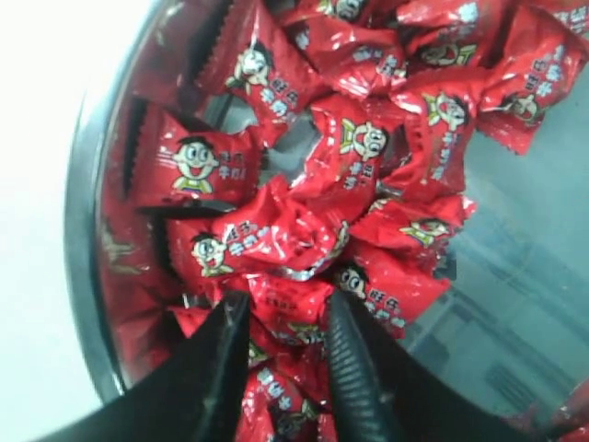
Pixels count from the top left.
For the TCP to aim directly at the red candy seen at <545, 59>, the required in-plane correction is 6.9 centimetres right and 6.5 centimetres up.
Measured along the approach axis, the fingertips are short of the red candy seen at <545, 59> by 2.8 centimetres.
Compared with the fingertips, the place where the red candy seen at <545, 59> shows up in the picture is higher.
